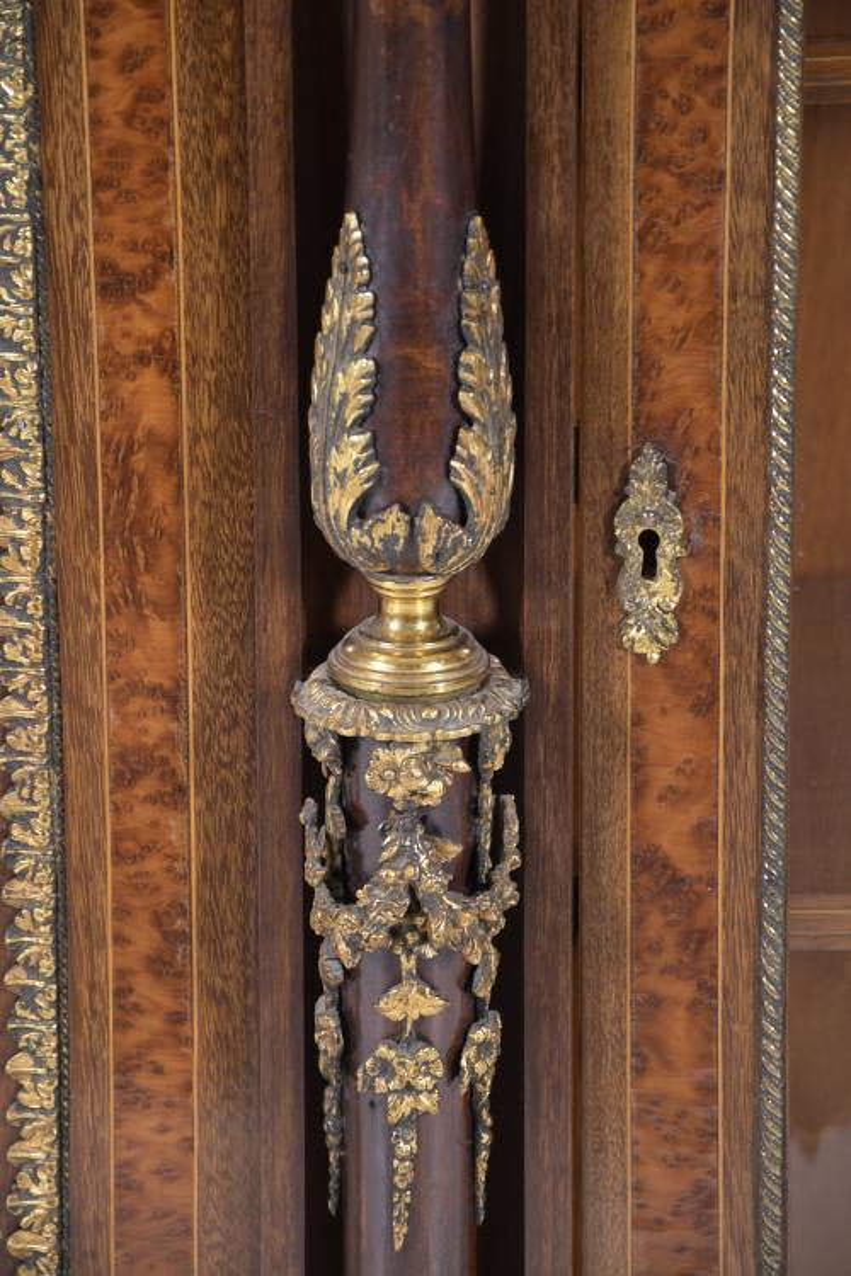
The gilt metal leaf scroll located at x=356, y=441 has a depth from the camera of 98 cm.
A grasp on the gilt bronze mount located at x=412, y=732 requires a jaw opening of about 6 cm.
The 3D distance between the carved flower ornament located at x=414, y=773 and the gilt metal leaf scroll located at x=356, y=441 comes to 11 cm.
The actual length of the gilt bronze mount located at x=412, y=732 is close to 33 cm.
From the image, the width of the gilt metal leaf scroll located at x=356, y=441 is estimated at 6 cm.
The depth at the carved flower ornament located at x=414, y=773 is 100 cm.
